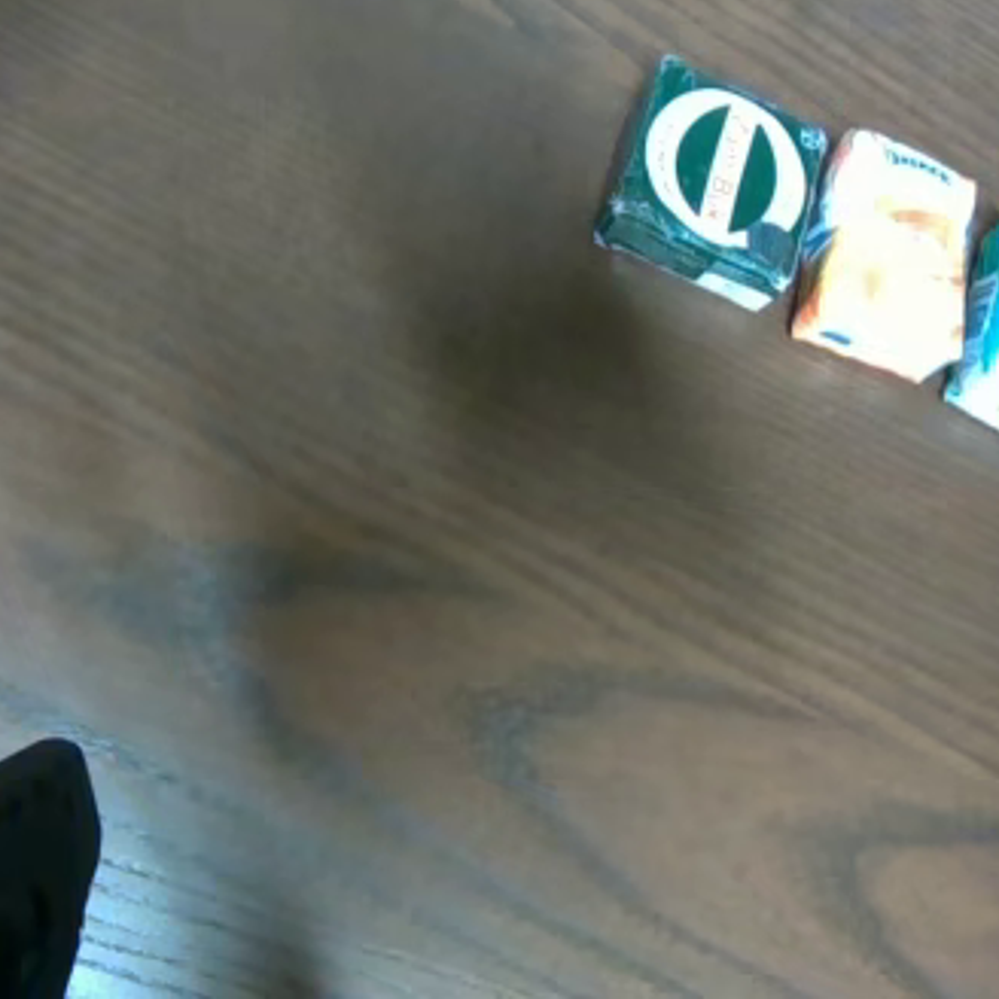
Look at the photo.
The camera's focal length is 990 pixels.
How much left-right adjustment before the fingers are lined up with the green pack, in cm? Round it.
The lateral move that lines the hand up with the green pack is 5cm right.

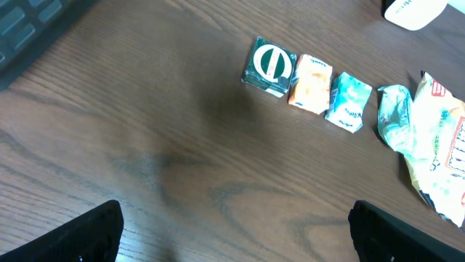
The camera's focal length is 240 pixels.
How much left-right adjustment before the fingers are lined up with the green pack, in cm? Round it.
The lateral move that lines the hand up with the green pack is 5cm right.

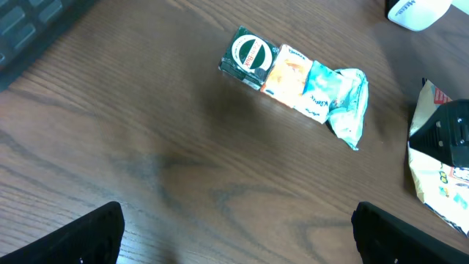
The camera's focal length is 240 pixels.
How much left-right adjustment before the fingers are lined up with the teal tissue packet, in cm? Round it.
The lateral move that lines the hand up with the teal tissue packet is 13cm right.

